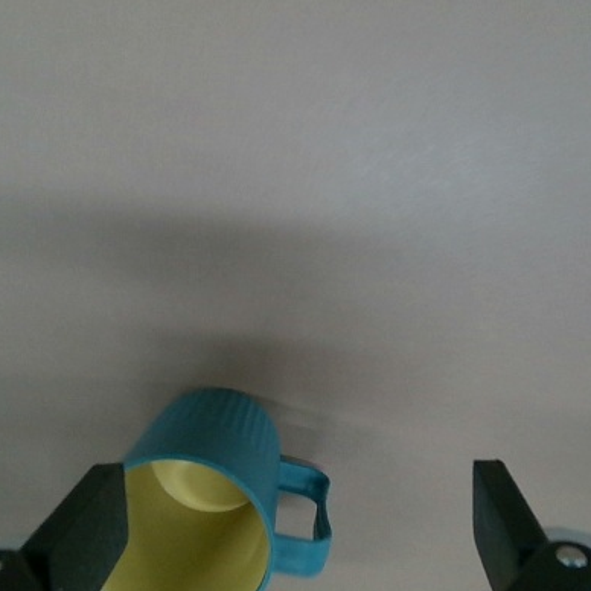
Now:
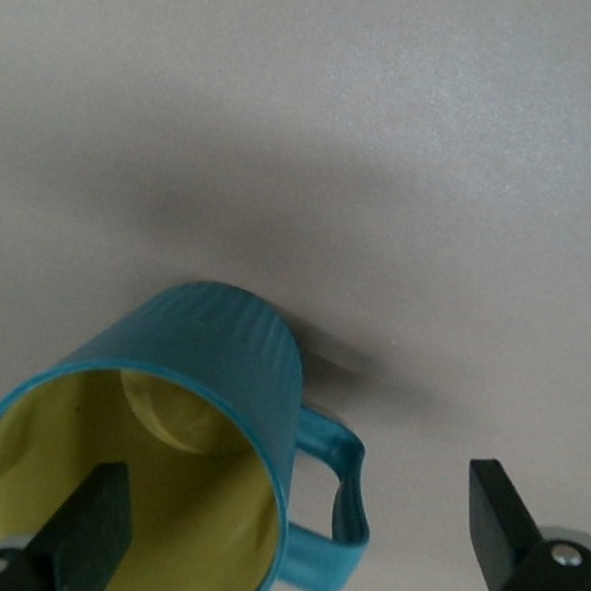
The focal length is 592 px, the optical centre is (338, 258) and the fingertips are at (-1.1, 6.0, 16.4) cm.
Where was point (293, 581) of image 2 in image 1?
[284, 570]
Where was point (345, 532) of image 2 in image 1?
[318, 533]
